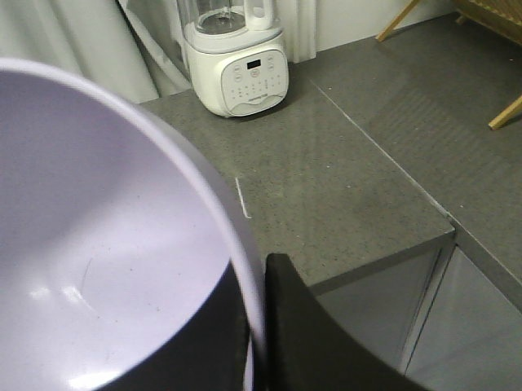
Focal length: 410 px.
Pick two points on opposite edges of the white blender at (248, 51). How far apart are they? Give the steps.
Actual span ≈ 20.8 cm
Endpoints: (188, 61), (283, 46)
Apparent span = sqrt((283 - 188)^2 + (61 - 46)^2) = 96 px
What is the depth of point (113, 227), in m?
0.163
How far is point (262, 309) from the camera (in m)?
0.094
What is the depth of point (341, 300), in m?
0.680
